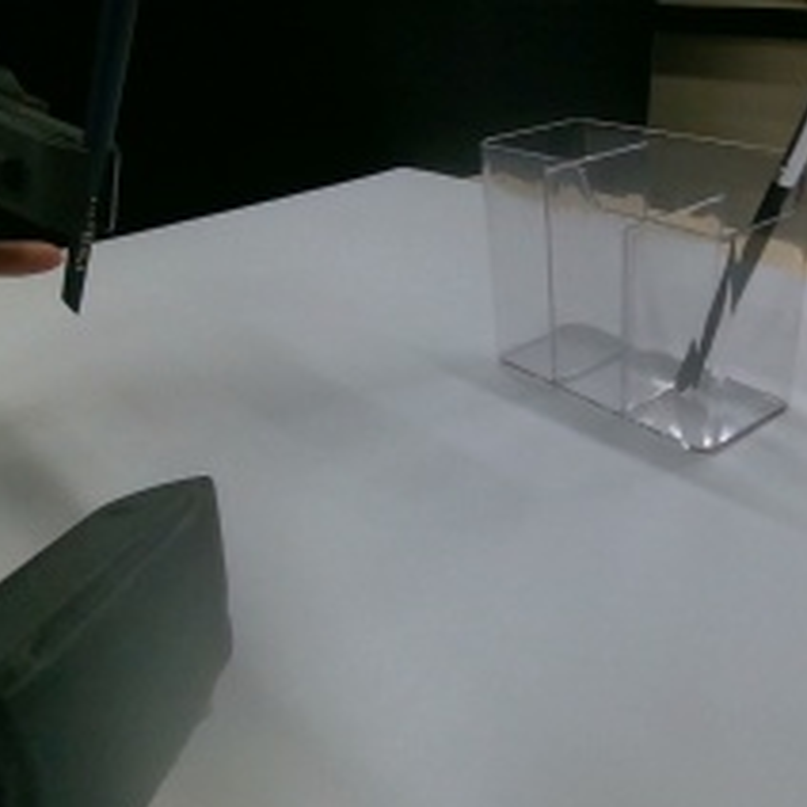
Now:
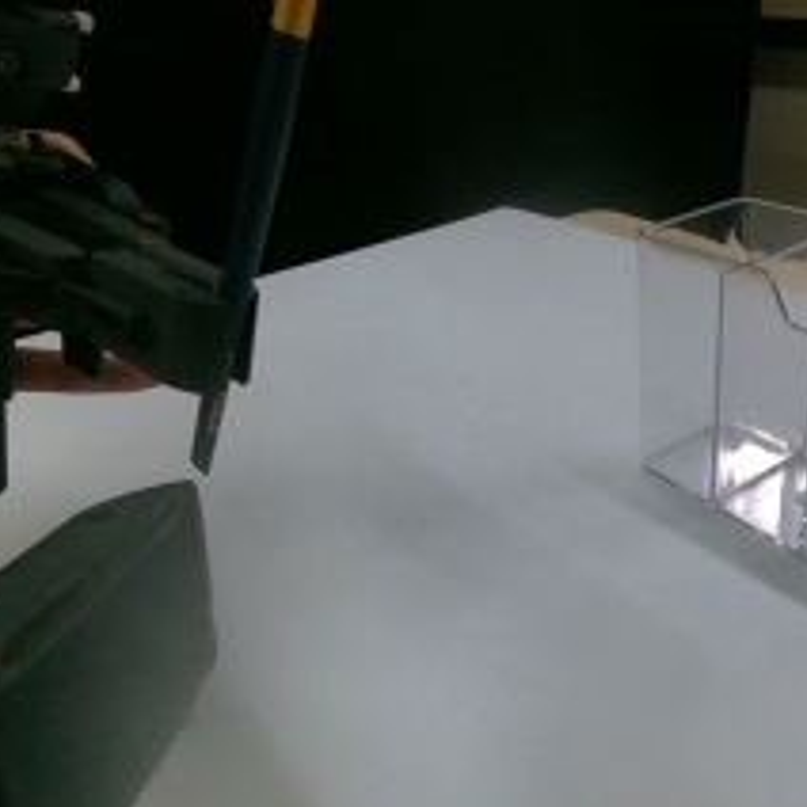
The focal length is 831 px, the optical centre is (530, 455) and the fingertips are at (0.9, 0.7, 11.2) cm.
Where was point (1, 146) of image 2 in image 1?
out of view
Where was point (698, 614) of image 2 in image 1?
[534, 463]
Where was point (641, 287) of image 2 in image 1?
[486, 198]
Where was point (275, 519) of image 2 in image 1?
[168, 407]
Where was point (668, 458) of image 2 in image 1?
[523, 353]
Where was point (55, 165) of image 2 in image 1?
out of view
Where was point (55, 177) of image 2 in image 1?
out of view
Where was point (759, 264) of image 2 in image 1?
[574, 161]
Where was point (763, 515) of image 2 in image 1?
[599, 391]
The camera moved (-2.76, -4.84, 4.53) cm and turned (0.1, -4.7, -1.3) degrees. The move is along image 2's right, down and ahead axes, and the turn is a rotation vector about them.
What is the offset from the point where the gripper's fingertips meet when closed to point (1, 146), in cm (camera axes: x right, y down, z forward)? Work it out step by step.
Match in image 1: out of view, so can't triangulate
Depth ≈ 22.7 cm
Right of the camera ≈ -14.6 cm
Down from the camera ≈ -8.5 cm
From the fingertips = (right, down, depth) − fingertips = (-14.6, -8.5, 22.7) − (0.9, 0.7, 11.2) = (-15.5, -9.2, 11.5) cm
Between the fingers? no
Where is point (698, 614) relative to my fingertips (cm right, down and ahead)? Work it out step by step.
Match in image 1: (534, 463)
Lens distortion: small
Corrected for the turn = (534, 463) rotated by (-0.1, 4.7, 1.3) degrees = (602, 465)
Parallax in y = 465 − 614 = -149 px
Pixels from centre = 465 − 455 = 10 px
Depth = (focal length × move down − pixels from centre × move ahead) ÷ parallax = (831 × (-4.84) − 10 × 4.53) ÷ (-149) = (-4022.04 − 45.3) ÷ (-149) = -4067.34 ÷ (-149) = 27.3 cm
Right of the camera = (x − centre x) × depth ÷ focal length = (698 − 530) × 27.3 ÷ 831 = 5.5 cm
Down from the camera = (y − centre y) × depth ÷ focal length = (614 − 455) × 27.3 ÷ 831 = 5.2 cm
From the fingertips = (right, down, depth) − fingertips = (5.5, 5.2, 27.3) − (0.9, 0.7, 11.2) = (4.6, 4.5, 16.1) cm
Between the fingers? no
